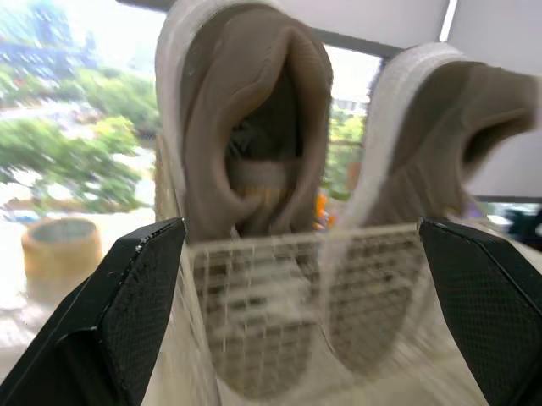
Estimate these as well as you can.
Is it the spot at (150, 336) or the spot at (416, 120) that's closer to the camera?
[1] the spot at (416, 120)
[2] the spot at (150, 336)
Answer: 2
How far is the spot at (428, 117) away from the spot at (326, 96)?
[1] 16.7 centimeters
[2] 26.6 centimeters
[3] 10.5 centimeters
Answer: 3
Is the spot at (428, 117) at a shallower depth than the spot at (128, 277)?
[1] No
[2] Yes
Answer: 1
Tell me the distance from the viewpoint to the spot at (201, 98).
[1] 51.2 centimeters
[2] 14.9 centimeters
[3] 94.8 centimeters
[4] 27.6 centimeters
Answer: 2
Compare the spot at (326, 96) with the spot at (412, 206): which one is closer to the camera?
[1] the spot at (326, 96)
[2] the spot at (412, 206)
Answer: 1
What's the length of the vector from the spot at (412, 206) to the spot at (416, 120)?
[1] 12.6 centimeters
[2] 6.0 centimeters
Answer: 2
